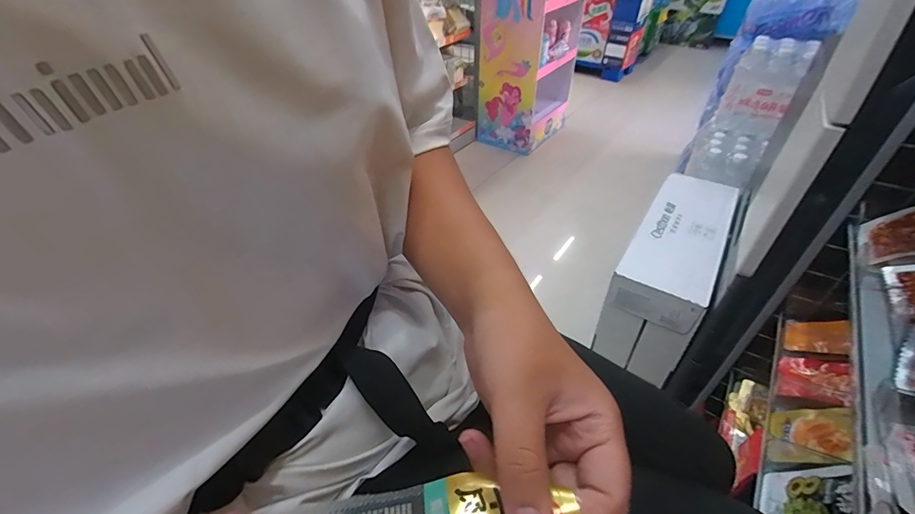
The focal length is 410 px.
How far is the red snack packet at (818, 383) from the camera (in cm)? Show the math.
Edges: (775, 375), (852, 384)
Actual size: about 10.0 cm
Size in the image = sqrt((852 - 775)^2 + (384 - 375)^2) = 78 px
Depth = focal length * actual size / size in the image = 410 * 10.0 / 78 = 52.6 cm
